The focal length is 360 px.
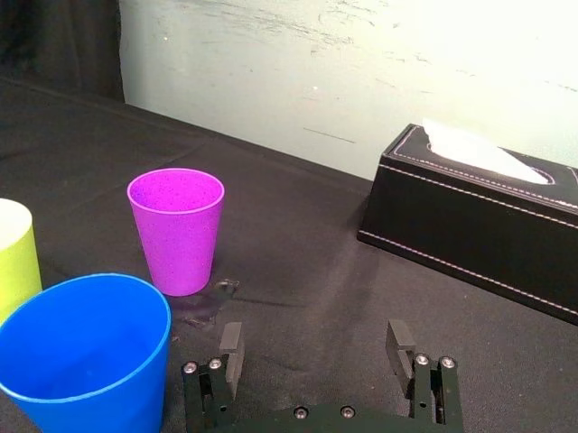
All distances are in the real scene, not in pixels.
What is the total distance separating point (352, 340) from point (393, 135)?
53.6 cm

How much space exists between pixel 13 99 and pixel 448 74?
0.722m

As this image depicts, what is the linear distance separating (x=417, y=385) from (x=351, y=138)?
0.648 metres

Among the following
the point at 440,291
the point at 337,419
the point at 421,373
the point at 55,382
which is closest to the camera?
the point at 337,419

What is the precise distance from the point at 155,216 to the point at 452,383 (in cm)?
18.0

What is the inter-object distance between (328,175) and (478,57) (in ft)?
1.137

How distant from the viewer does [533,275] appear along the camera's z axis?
0.982 ft

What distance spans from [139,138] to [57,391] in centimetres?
40.5

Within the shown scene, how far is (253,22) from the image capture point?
0.728 meters

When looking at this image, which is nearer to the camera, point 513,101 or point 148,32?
point 513,101

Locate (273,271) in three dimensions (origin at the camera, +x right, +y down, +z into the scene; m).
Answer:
(-0.017, 0.043, 0.307)

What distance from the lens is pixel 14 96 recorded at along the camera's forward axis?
1.890 feet

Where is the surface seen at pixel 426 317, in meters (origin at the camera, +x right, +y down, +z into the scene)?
(0.109, 0.077, 0.287)

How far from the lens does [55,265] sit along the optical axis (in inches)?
10.96

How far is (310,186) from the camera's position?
45.2 cm

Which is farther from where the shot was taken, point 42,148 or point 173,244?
point 42,148

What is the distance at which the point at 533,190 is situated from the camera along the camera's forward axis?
0.290m

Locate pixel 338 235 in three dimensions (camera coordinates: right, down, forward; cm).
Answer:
(4.7, 1.4, 36.8)

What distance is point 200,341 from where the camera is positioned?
0.238 metres

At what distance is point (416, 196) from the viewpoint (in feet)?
1.035

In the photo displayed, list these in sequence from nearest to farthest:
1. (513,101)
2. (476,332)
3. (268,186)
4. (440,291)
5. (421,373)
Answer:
(421,373)
(476,332)
(440,291)
(268,186)
(513,101)

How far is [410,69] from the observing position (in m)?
0.636

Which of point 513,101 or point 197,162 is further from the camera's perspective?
point 513,101
